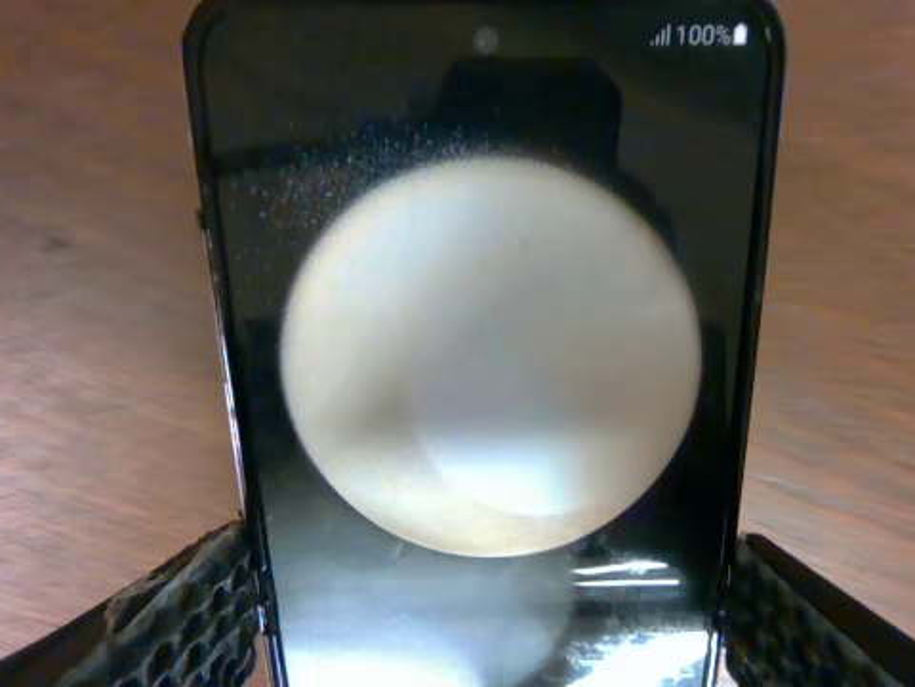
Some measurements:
### Left or right of the gripper: the phone at (614,94)?
right

### Looking at this wrist-camera photo, should the end effector go up or down to be pointed right at the phone at (614,94)?
up

### How far in front of the end effector tip, along its axis, is the phone at (614,94)?
0.010 m

